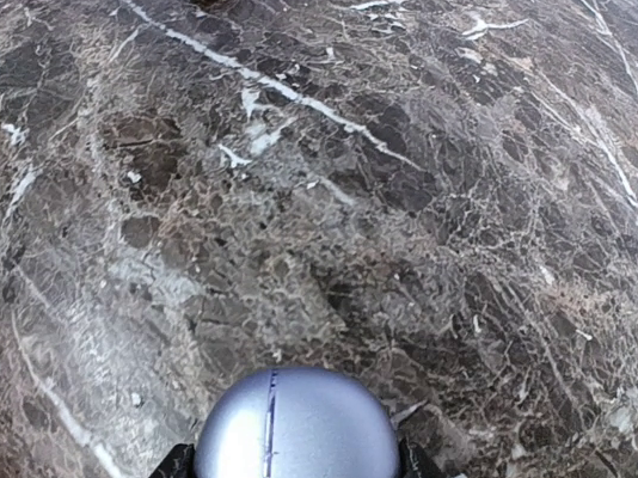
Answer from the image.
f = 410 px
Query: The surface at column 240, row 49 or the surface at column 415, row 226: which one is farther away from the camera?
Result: surface at column 240, row 49
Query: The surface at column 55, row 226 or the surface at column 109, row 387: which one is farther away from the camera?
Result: surface at column 55, row 226
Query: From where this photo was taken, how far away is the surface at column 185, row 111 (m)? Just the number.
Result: 0.186
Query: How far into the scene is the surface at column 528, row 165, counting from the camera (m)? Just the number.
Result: 0.176
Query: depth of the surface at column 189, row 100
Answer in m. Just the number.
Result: 0.190
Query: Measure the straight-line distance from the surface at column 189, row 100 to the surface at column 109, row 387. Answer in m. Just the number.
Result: 0.138
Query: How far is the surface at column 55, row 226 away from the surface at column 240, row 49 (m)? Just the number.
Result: 0.135
